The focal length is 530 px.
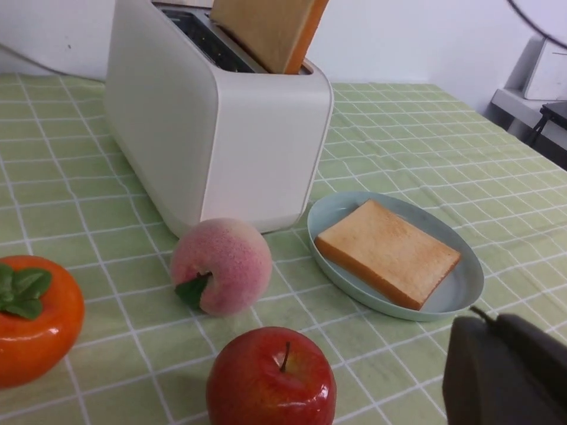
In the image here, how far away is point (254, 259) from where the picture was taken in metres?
0.398

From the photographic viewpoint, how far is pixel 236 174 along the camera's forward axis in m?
0.431

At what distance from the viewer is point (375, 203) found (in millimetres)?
587

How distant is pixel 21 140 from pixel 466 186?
57.7 centimetres

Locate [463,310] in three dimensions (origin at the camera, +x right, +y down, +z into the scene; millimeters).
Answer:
(170, 93, 507)

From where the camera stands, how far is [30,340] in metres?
0.304

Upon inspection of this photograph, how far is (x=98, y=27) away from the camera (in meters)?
0.689

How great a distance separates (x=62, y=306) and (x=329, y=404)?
172 millimetres

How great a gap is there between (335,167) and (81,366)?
436 millimetres

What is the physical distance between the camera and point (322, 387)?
0.314 m

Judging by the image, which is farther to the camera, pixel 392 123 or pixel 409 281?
pixel 392 123

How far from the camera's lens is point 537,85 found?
1.243 meters

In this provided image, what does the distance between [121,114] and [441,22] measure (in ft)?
2.342

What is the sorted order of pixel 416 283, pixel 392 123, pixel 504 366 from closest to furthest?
pixel 504 366
pixel 416 283
pixel 392 123

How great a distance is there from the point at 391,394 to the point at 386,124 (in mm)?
557

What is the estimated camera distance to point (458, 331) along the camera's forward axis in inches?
4.31

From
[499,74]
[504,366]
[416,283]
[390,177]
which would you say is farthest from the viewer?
[499,74]

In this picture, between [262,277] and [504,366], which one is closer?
[504,366]

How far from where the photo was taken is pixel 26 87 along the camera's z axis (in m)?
0.643

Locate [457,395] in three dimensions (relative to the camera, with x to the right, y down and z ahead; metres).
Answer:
(0.035, 0.037, 0.107)

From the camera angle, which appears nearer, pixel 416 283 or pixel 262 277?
pixel 262 277

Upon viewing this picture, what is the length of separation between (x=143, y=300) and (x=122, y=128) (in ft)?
0.655

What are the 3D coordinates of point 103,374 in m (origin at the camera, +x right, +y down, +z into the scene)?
(-0.119, 0.108, 0.354)
